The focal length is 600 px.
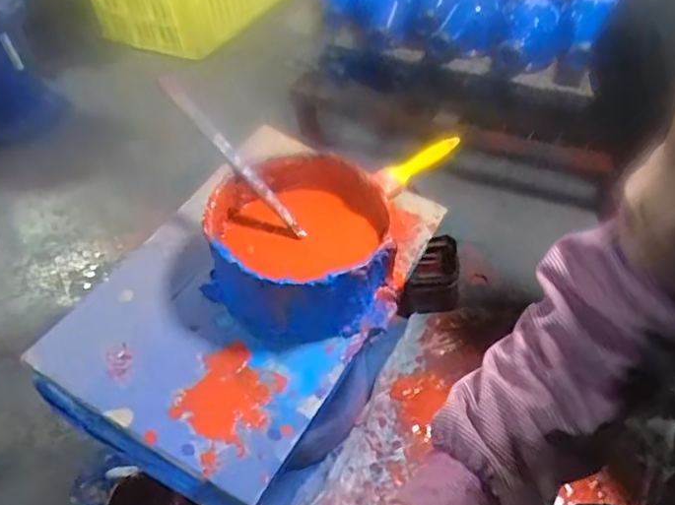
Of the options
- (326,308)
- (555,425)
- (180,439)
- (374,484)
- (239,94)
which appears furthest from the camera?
(239,94)

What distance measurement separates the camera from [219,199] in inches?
22.14

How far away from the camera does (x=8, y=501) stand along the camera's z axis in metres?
0.744

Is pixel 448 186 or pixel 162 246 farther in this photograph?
pixel 448 186

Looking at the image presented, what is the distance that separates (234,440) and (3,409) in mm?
506

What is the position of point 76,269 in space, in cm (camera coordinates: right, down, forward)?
(-43.4, 2.8, 101.0)

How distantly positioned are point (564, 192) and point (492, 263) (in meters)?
0.179

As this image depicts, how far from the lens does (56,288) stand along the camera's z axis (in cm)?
97.4

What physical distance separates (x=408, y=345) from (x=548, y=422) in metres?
0.478

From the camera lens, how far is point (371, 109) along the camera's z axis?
969 millimetres

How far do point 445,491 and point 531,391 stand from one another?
0.074m

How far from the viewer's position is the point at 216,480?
1.576ft

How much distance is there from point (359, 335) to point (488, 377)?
232 millimetres

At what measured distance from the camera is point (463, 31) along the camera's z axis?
2.814ft

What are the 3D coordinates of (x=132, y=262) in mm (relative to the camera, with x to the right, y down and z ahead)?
(-205, 10, 608)

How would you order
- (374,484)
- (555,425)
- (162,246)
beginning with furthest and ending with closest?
1. (374,484)
2. (162,246)
3. (555,425)

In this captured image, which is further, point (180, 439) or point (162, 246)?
point (162, 246)

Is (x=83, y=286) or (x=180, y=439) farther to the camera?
(x=83, y=286)

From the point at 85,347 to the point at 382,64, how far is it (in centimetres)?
60.5

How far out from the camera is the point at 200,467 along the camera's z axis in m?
0.491

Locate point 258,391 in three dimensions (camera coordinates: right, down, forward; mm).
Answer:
(-70, 123, 535)

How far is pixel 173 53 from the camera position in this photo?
54.19 inches

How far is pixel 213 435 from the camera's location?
50.7 cm
